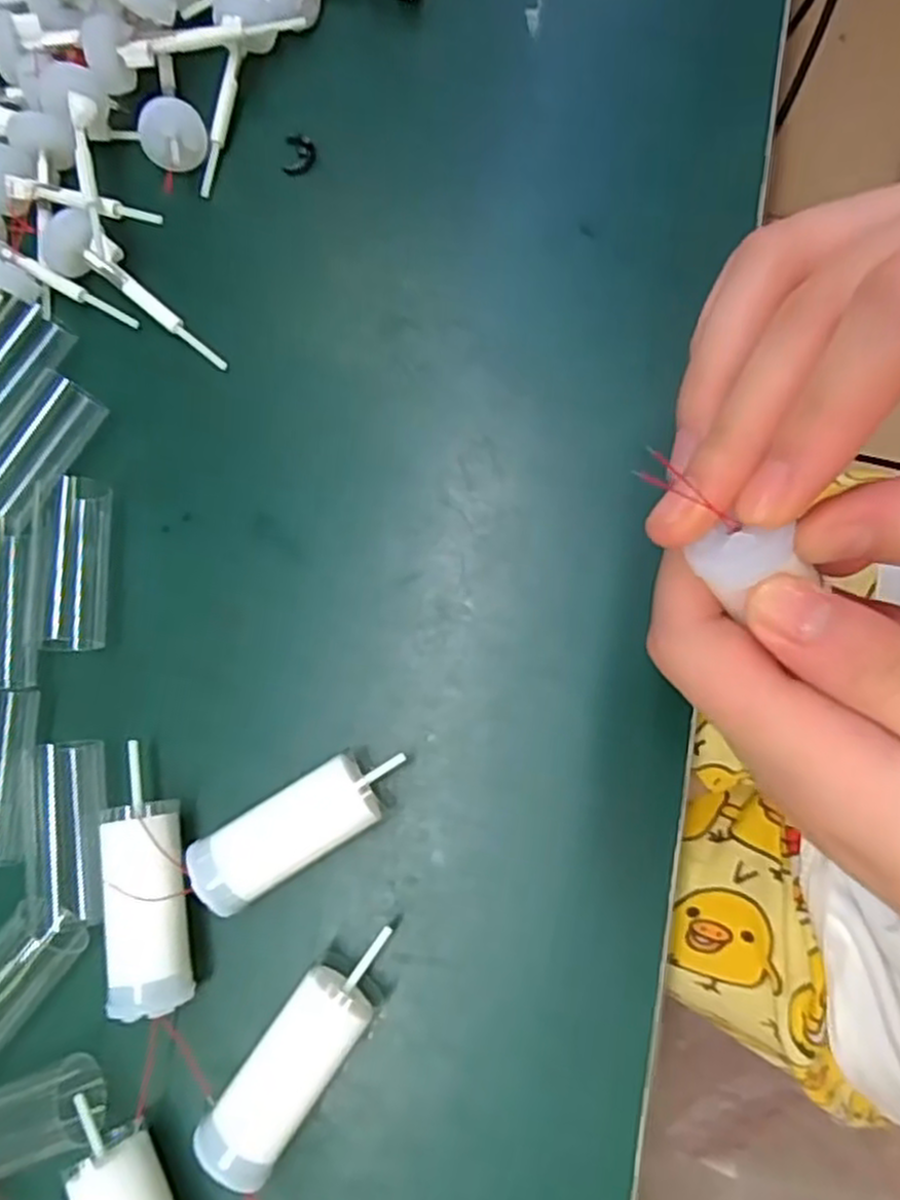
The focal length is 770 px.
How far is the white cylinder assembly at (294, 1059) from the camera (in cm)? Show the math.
Edge pixels: (389, 924), (215, 1183)
Physical size ~ 7.8 cm
Size in the image = sqrt((389 - 215)**2 + (1183 - 924)**2) = 312 px
Depth = focal length * physical size / size in the image = 770 * 7.8 / 312 = 19.2 cm
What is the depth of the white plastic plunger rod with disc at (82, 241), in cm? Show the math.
Edge pixels: (39, 246), (227, 368)
Physical size ~ 7.1 cm
Size in the image = sqrt((227 - 39)**2 + (368 - 246)**2) = 224 px
Depth = focal length * physical size / size in the image = 770 * 7.1 / 224 = 24.4 cm
